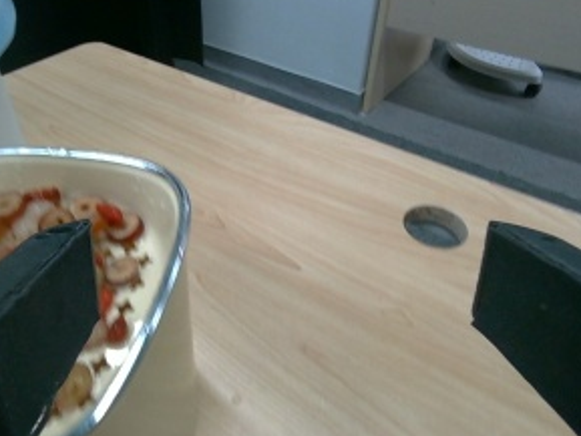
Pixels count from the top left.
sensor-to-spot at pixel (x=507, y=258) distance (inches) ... 3.5
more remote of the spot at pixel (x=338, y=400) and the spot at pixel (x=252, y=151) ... spot at pixel (x=252, y=151)
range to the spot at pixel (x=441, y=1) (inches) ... 51.8
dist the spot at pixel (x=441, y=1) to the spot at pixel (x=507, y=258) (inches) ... 56.8
